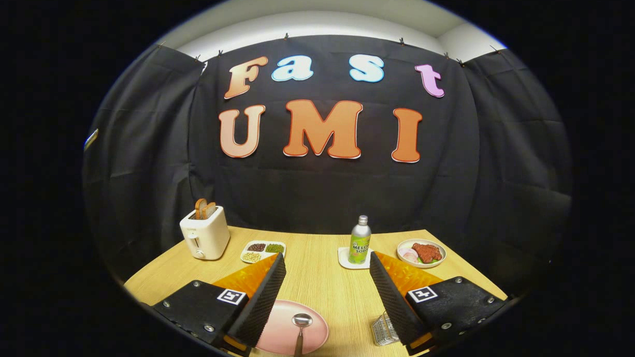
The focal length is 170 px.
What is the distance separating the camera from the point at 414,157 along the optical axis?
28.39 inches

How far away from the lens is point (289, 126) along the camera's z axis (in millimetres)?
754

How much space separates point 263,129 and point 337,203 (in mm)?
542

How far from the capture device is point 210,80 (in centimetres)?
76.6

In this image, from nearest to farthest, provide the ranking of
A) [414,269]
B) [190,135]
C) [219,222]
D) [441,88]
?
[414,269] → [219,222] → [441,88] → [190,135]

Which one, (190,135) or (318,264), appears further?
(190,135)

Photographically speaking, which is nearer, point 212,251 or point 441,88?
point 212,251

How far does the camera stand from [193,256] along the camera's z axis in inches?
16.24

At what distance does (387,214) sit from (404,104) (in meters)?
0.645

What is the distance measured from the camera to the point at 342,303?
0.980ft

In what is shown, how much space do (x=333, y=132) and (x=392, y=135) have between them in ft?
0.910

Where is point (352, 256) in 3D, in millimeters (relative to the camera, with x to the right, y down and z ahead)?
(108, 282, 476)

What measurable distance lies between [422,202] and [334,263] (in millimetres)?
579

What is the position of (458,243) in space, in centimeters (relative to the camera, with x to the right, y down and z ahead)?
(92.0, 48.5, 74.2)

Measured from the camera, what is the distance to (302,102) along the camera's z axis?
731 millimetres

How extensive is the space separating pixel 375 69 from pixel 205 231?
1.090 m

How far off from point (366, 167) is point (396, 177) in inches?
6.12

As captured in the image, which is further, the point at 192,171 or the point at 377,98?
the point at 192,171

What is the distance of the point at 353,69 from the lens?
68.6 centimetres

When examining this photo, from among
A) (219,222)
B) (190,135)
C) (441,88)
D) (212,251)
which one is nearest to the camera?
(212,251)

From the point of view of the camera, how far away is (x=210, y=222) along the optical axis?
1.454 feet

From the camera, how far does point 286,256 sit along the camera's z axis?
0.530 m

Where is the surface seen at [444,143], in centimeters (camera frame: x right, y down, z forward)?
(66.2, -22.3, 69.2)
